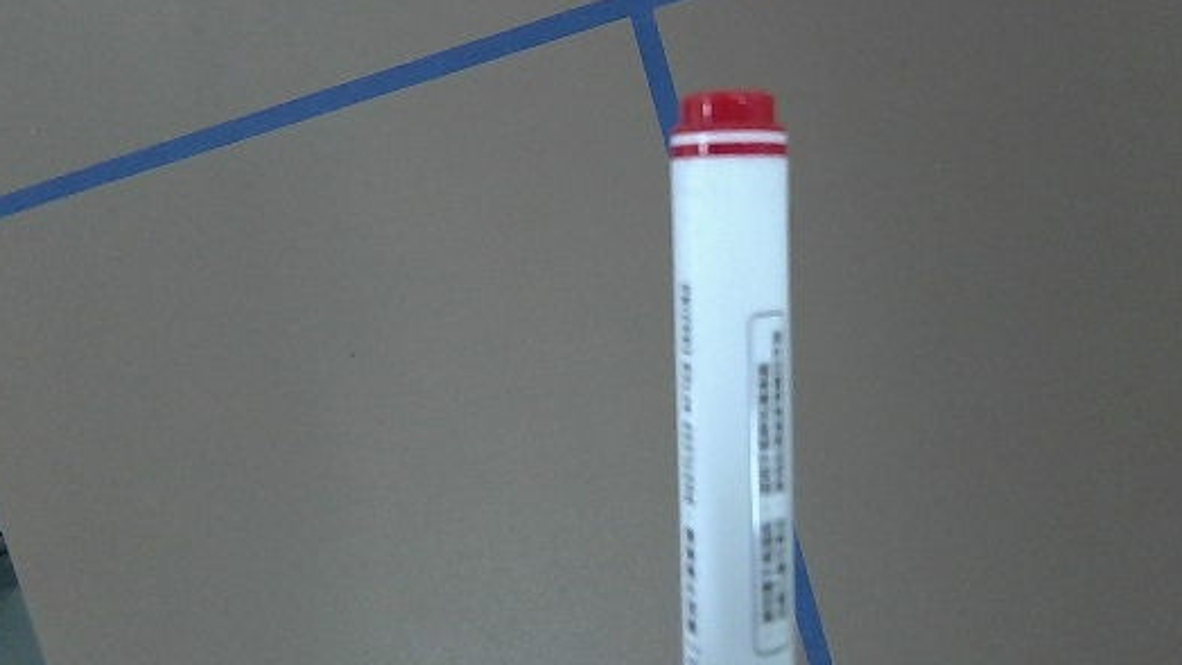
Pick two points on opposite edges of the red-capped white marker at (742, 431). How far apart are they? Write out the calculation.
Actual span ≈ 1.4 cm
Edge pixels: (680, 432), (793, 431)
Span in the image = √((793 - 680)² + (432 - 431)²) = 113 px
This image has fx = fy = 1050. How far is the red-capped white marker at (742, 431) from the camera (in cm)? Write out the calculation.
Depth = focal length · actual span / span in the image = 1050 · 1.4 / 113 = 13.0 cm
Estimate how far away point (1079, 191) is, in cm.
40.1
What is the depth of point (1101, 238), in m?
0.402
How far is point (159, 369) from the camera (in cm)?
50.0
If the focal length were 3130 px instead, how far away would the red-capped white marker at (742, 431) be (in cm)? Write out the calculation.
Depth = focal length · actual span / span in the image = 3130 · 1.4 / 113 = 38.8 cm
